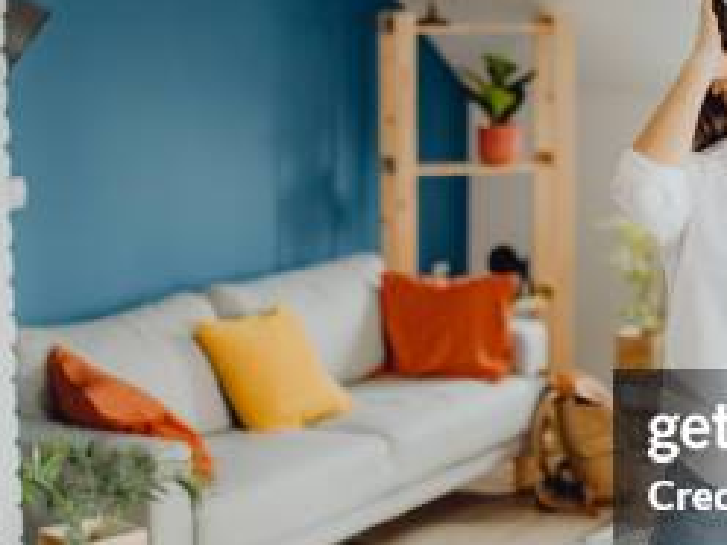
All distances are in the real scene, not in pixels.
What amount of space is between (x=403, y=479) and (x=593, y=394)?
82 centimetres

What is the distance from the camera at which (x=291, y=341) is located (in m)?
4.99

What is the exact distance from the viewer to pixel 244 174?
5.77 metres

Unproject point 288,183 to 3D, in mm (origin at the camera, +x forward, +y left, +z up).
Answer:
(5961, 265, 319)

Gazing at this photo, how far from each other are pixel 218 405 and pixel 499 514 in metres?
1.02

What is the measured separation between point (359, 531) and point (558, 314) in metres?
1.55

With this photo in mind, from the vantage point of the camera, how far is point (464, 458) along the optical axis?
16.8 ft

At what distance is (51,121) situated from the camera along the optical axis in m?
5.00

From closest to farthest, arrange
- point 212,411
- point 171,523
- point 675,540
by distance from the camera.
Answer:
point 675,540, point 171,523, point 212,411

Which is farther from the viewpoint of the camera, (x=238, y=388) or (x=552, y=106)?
(x=552, y=106)

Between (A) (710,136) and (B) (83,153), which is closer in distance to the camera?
(A) (710,136)

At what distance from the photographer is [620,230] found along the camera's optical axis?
6.15m

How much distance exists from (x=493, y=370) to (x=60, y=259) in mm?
1414

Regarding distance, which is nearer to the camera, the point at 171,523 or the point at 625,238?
the point at 171,523

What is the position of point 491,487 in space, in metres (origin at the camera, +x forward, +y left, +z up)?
(5.55, -0.43, -0.72)

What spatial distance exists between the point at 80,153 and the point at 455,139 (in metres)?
2.09

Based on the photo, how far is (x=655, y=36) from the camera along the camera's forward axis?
6.03m

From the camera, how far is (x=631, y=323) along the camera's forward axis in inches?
238

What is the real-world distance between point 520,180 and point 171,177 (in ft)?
5.82

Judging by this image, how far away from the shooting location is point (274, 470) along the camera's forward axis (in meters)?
4.36

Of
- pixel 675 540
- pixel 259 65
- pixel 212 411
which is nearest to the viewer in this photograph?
pixel 675 540

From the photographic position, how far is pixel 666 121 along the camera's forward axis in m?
2.21

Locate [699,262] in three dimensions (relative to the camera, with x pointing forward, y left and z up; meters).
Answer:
(2.21, -0.45, 0.01)
